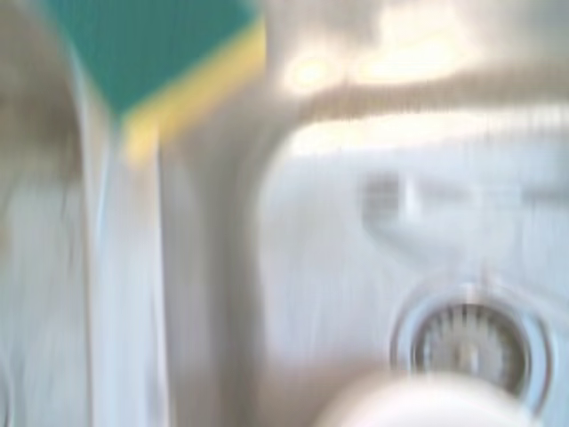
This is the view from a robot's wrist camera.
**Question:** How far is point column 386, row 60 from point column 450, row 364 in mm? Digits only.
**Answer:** 238

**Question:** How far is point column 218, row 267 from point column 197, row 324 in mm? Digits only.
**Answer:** 44

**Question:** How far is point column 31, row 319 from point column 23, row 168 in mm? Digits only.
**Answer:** 112

